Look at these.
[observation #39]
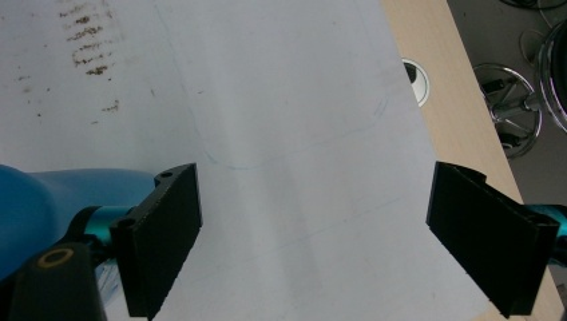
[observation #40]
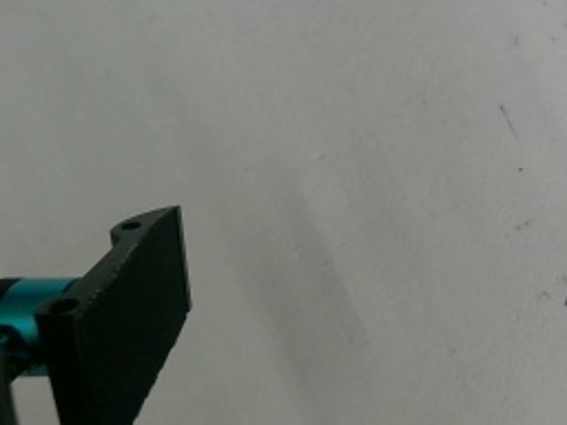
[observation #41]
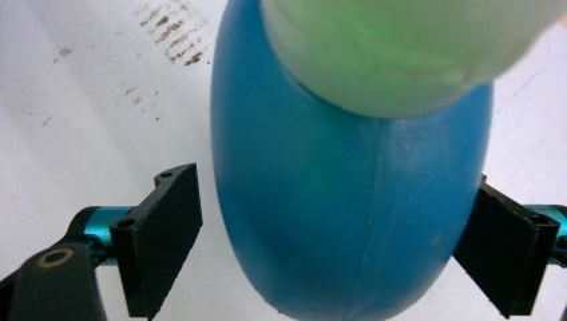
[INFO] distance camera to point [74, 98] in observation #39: 9.3 inches
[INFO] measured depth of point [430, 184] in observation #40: 7.0 inches
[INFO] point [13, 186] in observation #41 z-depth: 8.1 inches
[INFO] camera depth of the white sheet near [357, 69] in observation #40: 7.0 inches
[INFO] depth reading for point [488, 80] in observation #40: 7.0 inches
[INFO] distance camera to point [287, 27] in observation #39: 10.5 inches
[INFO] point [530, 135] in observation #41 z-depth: 8.9 inches
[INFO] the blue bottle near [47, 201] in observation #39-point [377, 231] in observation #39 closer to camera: the blue bottle near [47, 201] in observation #39
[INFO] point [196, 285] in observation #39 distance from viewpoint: 9.3 inches
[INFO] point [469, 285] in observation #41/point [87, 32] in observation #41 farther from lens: point [87, 32] in observation #41
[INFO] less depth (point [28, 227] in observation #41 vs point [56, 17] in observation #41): point [28, 227] in observation #41
